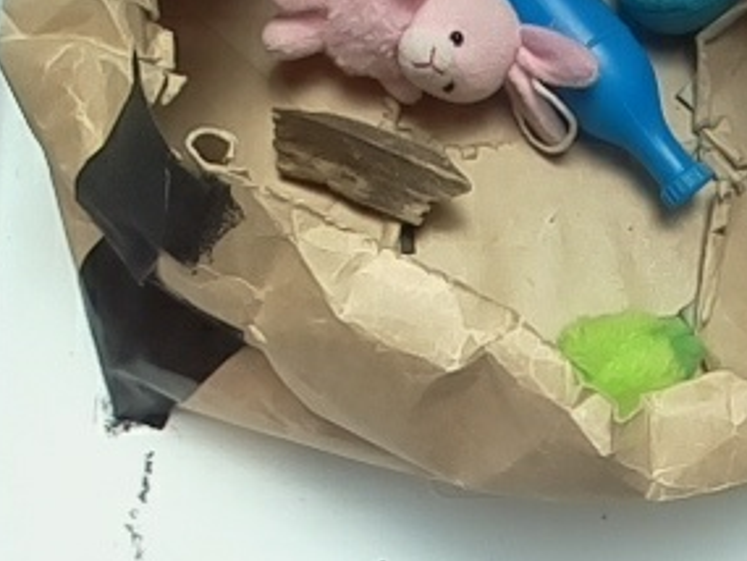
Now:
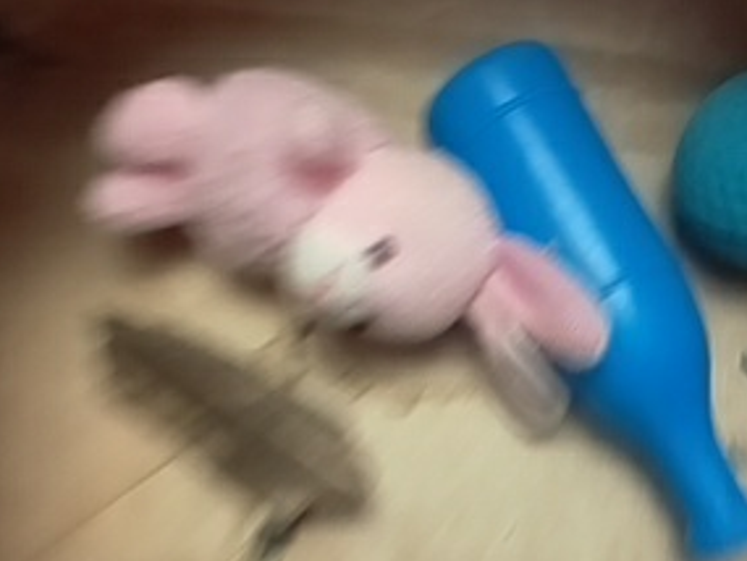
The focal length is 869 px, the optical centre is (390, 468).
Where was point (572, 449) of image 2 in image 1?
[581, 163]
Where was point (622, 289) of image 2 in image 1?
[598, 45]
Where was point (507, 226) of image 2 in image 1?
[522, 21]
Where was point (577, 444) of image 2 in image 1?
[584, 159]
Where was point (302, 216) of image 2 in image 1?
[404, 25]
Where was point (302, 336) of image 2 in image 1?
[399, 118]
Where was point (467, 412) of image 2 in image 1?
[512, 150]
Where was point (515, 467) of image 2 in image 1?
[547, 179]
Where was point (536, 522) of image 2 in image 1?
[566, 210]
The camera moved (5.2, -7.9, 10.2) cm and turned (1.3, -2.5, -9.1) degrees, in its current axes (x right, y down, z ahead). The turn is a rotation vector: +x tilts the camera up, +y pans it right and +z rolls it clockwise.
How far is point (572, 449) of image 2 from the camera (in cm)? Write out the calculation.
Match in image 1: (581, 163)
Lens distortion: small
Without the rotation = (581, 163) rotated by (-1.3, 2.5, 9.1) degrees = (664, 219)
Shift in y = 219 - 449 = -230 px
Pixels from centre = 219 - 468 = -249 px
Depth = (focal length · move down - pixels from centre · move ahead) / shift = (869 · (-7.9) - (-249) · 10.2) / (-230) = (-6865.1 - (-2539.8)) / (-230) = -4325.3 / (-230) = 18.8 cm
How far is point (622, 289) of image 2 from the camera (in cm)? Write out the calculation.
Match in image 1: (598, 45)
Lens distortion: too large to triangulate
Depth ≈ 16.4 cm
